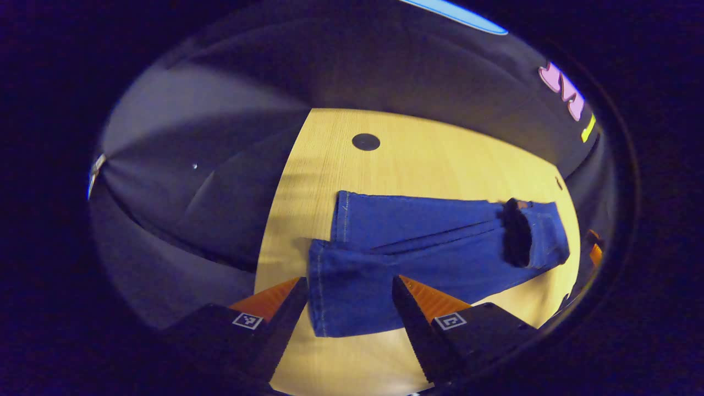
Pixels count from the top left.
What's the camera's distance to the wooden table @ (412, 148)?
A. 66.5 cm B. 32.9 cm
B
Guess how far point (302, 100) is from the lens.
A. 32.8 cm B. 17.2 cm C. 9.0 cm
A
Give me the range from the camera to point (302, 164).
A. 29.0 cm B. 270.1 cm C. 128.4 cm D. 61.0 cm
A
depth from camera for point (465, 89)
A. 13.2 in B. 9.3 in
B
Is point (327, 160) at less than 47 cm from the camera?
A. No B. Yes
B
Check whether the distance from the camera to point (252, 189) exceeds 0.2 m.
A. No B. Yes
B
